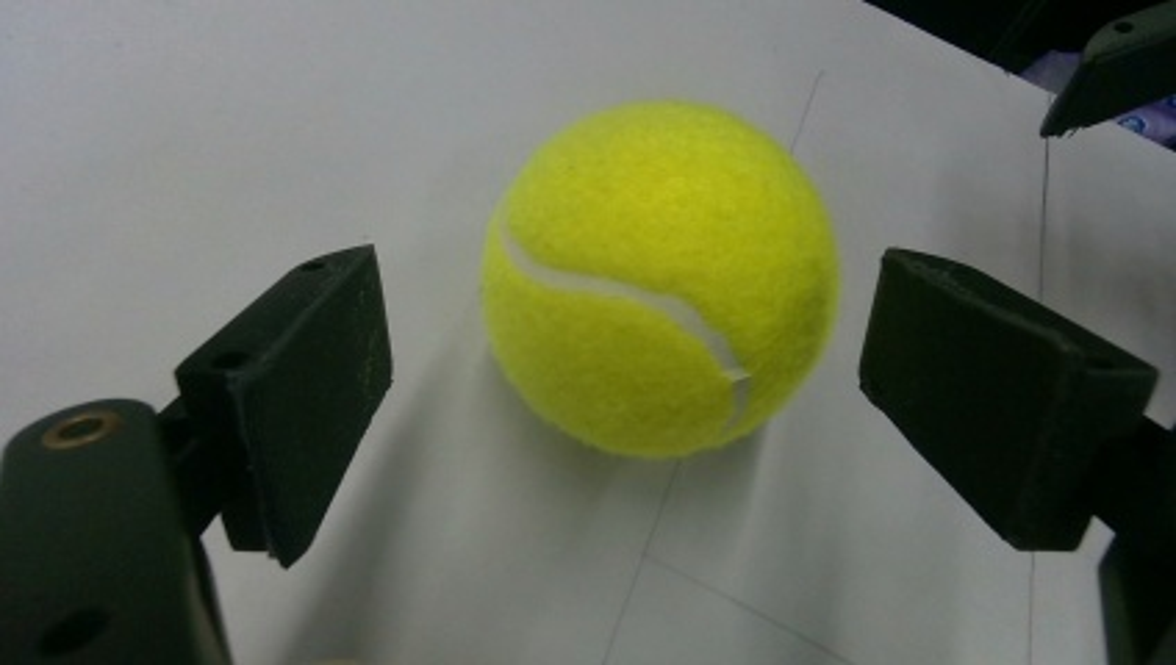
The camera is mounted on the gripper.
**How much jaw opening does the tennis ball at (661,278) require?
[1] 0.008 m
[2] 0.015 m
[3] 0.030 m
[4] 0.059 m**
4

